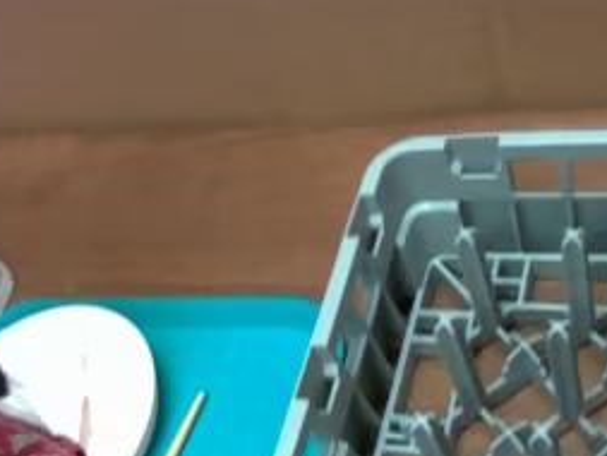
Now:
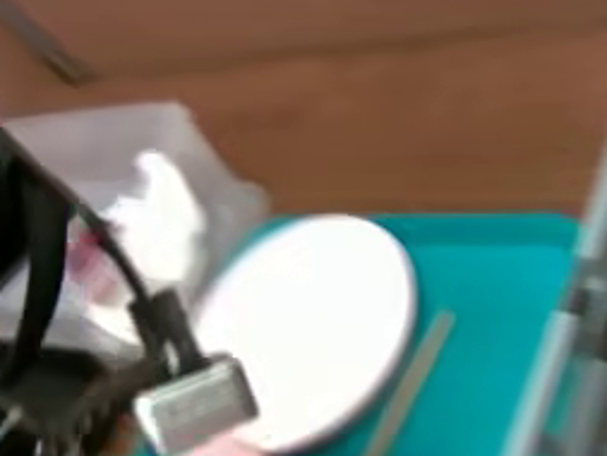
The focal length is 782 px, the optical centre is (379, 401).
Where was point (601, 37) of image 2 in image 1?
[338, 135]
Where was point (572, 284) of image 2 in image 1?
[309, 370]
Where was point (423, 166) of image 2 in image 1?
[174, 250]
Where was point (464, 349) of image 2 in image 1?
[216, 432]
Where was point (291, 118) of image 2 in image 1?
[36, 197]
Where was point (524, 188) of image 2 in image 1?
[271, 273]
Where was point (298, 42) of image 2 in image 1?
[44, 119]
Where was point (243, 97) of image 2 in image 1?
out of view
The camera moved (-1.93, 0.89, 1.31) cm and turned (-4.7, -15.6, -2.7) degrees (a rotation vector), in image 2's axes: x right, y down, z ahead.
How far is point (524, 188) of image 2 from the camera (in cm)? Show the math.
Match in image 1: (271, 273)
Lens distortion: small
Without the rotation = (271, 273) rotated by (4.7, 15.6, 2.7) degrees = (493, 206)
Shift in x = 493 - 524 = -31 px
Pixels from centre = 493 - 379 = 114 px
Depth = (focal length × move right - pixels from centre × move ahead) / shift = (782 × (-1.93) - 114 × 1.31) / (-31) = (-1509.26 - 149.34) / (-31) = -1658.6 / (-31) = 53.5 cm
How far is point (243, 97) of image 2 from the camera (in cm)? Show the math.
Match in image 1: out of view, so can't triangulate
Depth by eye ≈ 75.4 cm
